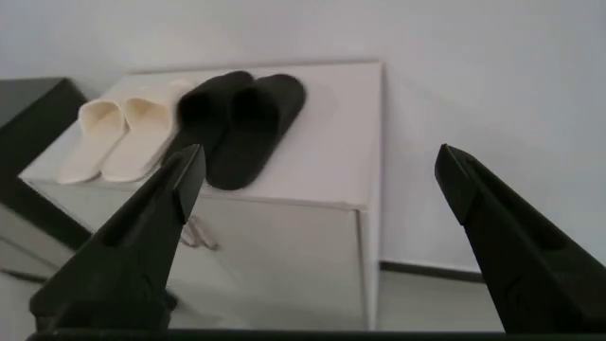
The spot at [57, 208] is how far from the spot at [582, 237] (millimeters)? No need to be exact. Just the number. 1056
Estimate depth: the spot at [448, 138]. (in millimeters) No need to be exact. Just the number. 526
closer one? the spot at [57, 208] / the spot at [582, 237] spot at [57, 208]
how far apart the spot at [479, 151] and the spot at [243, 76]
(in millimeters) No need to be exact. Just the number. 413
How much distance separates the camera from the spot at [479, 151] (millimeters)? No need to be exact. Just the number. 532
